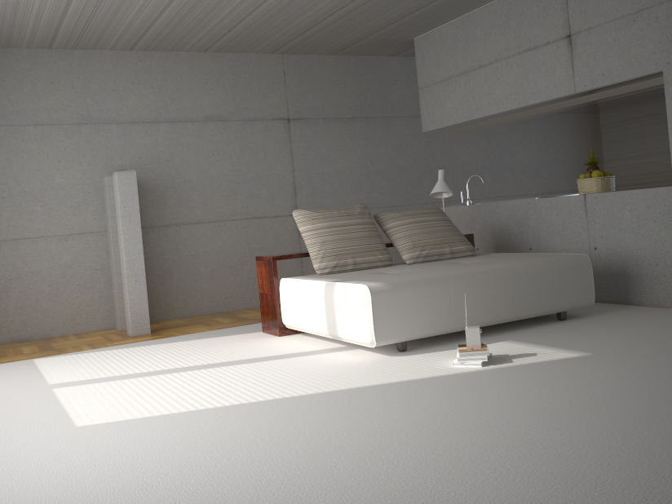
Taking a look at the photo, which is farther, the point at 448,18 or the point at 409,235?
the point at 448,18

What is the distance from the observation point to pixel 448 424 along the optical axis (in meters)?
3.42

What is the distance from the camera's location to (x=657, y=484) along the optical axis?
253 centimetres

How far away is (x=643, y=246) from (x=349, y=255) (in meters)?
2.54

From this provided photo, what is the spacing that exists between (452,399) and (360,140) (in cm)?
616

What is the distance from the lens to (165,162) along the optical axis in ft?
27.4

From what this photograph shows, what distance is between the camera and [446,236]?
22.4 ft

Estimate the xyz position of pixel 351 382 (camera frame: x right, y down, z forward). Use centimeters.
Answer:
(9, 79, 445)

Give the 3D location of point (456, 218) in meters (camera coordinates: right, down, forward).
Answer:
(1.42, -0.40, 8.55)

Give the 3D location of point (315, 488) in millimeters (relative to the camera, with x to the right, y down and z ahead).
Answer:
(-79, 888, 2762)

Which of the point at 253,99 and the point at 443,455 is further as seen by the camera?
the point at 253,99

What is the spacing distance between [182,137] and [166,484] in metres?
6.07

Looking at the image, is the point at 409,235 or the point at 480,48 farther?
the point at 480,48

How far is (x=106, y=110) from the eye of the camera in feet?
26.4

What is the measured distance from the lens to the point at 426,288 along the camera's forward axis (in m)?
5.24

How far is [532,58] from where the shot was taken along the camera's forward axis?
7.18m

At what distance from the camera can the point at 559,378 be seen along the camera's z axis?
408 cm

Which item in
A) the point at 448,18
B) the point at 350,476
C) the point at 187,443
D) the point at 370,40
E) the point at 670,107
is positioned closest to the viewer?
the point at 350,476

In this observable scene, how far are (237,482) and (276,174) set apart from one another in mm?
6421

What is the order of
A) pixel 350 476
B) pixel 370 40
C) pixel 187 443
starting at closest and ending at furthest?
pixel 350 476, pixel 187 443, pixel 370 40

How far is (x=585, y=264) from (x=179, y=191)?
468cm

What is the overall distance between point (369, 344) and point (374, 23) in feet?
14.2

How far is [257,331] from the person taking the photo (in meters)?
6.87
